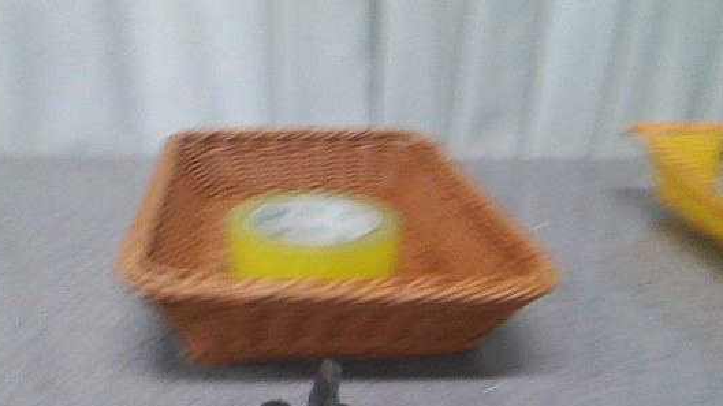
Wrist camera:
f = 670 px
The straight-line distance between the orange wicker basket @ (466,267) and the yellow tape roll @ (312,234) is 4.2 inches.
